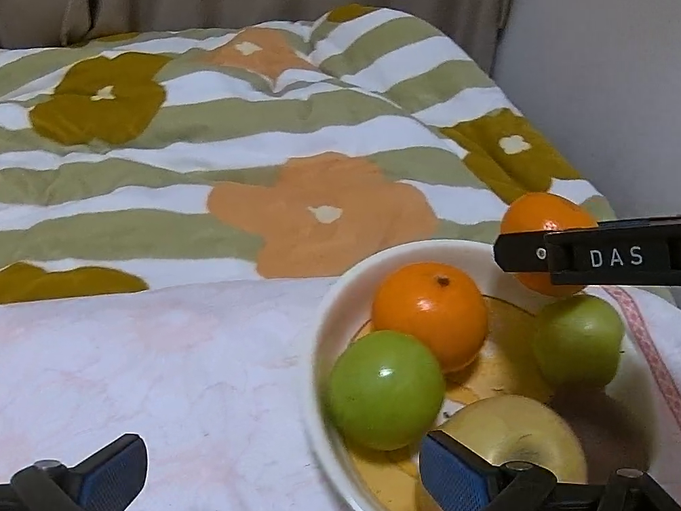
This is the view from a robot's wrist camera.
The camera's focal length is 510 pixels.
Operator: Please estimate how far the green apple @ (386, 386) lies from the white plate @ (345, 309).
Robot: I get 2.6 in.
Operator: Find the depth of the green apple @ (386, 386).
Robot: Approximately 8.3 in.
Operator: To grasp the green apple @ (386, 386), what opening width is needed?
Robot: 2.0 in or so.
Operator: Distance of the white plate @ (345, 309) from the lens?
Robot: Somewhere near 10.4 in.
